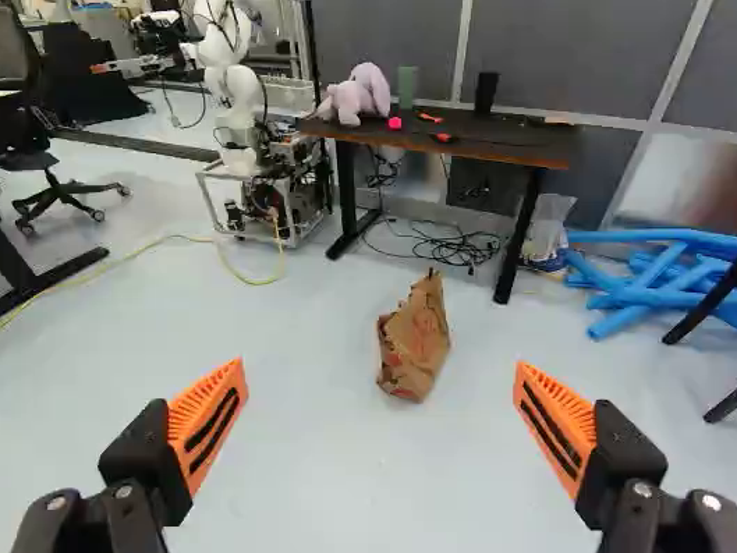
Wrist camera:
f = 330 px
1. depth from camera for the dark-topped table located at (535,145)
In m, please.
1.173 meters
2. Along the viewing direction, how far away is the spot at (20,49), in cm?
148.7 centimeters
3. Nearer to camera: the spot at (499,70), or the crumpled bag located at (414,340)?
The crumpled bag located at (414,340)
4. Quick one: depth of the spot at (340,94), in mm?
1295 millimeters
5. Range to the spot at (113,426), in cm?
104.3 centimeters
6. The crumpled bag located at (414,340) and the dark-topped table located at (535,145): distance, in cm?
80.5 centimeters
